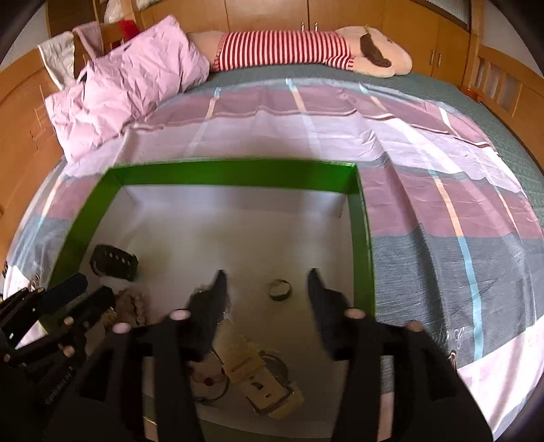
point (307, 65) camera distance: 636 mm
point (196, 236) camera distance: 216 mm
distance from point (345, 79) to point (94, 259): 732 mm
